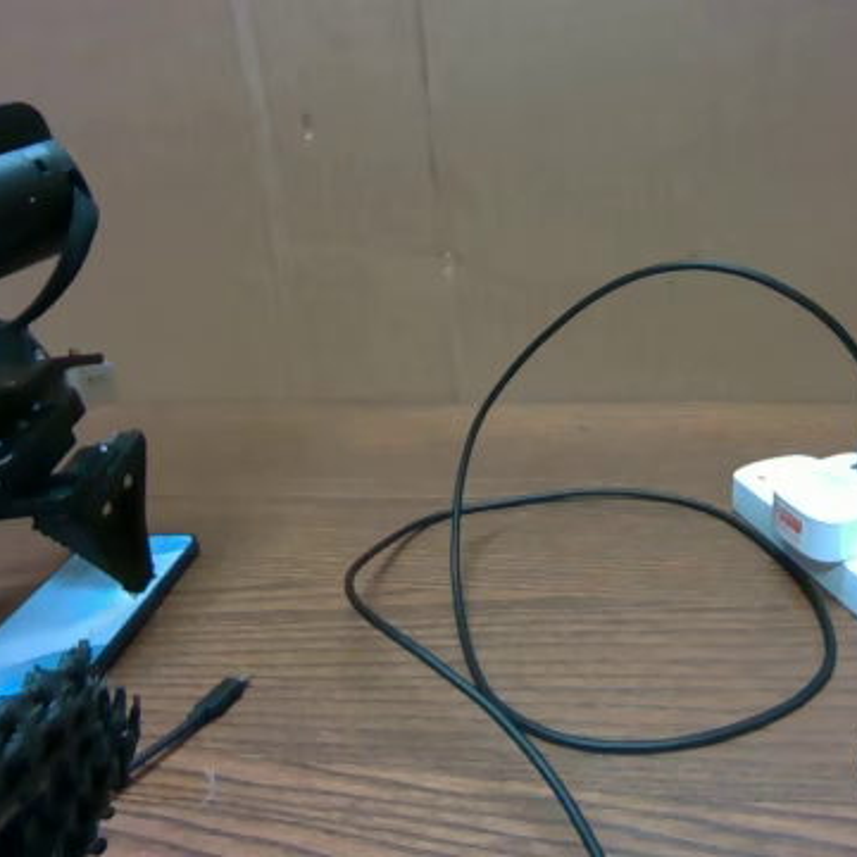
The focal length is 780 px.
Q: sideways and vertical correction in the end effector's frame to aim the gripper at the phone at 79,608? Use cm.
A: Move the gripper 24.1 cm to the left and 19.3 cm down.
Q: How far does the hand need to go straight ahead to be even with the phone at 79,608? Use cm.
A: Something like 26.5 cm.
